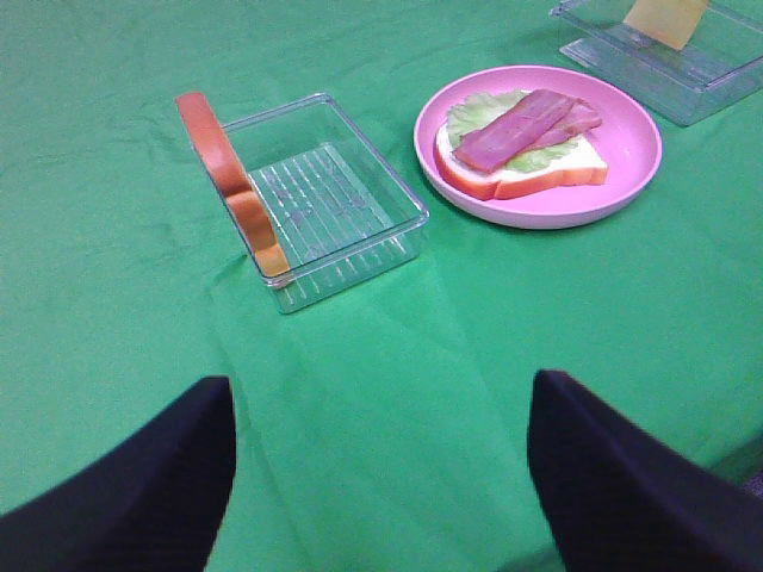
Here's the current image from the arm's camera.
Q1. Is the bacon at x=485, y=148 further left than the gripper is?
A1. no

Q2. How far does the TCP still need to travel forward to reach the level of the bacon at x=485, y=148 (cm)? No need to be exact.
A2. 40 centimeters

